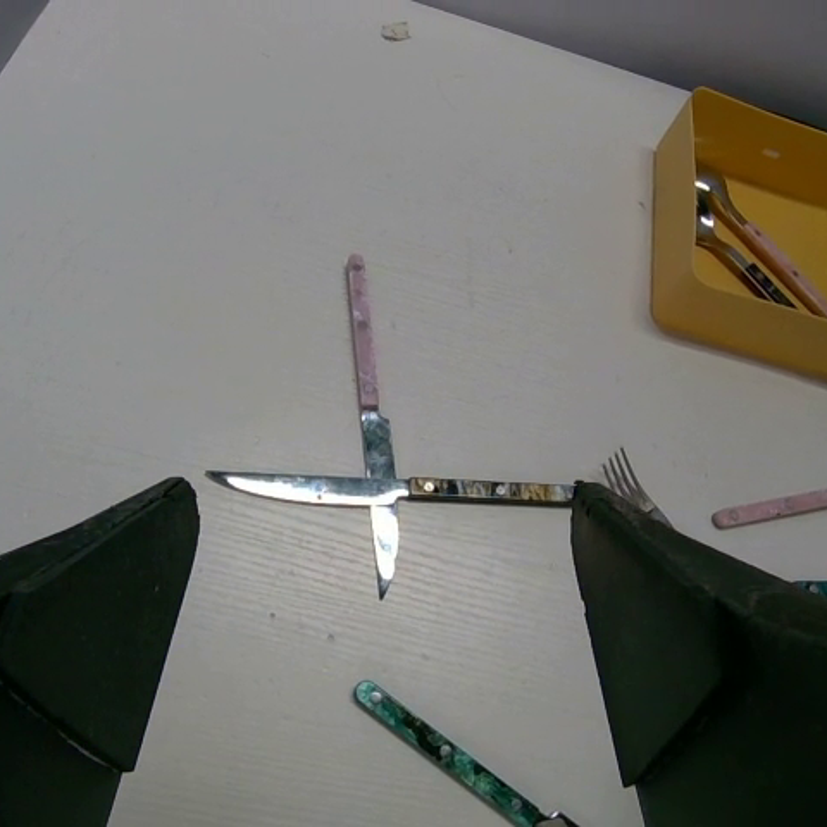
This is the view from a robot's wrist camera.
Need the left-right offset of the pink handle at (757, 512) wrt the fingertips. (Unit: inches) -> The lateral shift required before the jaws line up with the pink handle at (757, 512) is 10 inches right.
Test item: indicate whether the teal-handled knife at (459, 765) is located left or right of the gripper. -> Relative to my fingers, the teal-handled knife at (459, 765) is on my right.
Project the fingertip-to-pink handle at (757, 512) vector onto the approach axis: how long is it in inches? -> The along-axis distance from the fingertips to the pink handle at (757, 512) works out to 6 inches.
